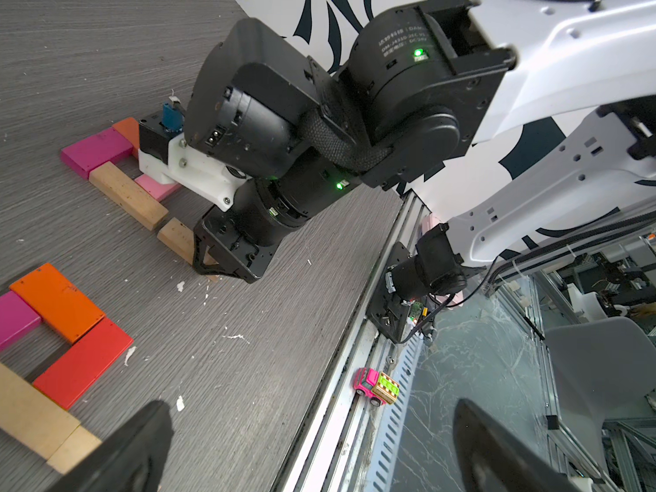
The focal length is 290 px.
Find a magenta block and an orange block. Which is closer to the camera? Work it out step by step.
Magenta block: at (102, 148), depth ≈ 30.7 cm
Orange block: at (44, 289), depth ≈ 23.1 cm
Comparison: 23.1 < 30.7
Answer: orange block
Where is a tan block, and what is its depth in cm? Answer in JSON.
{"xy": [108, 177], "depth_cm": 29.8}
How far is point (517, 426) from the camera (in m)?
0.559
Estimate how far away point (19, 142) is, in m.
0.277
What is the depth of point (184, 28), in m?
0.495
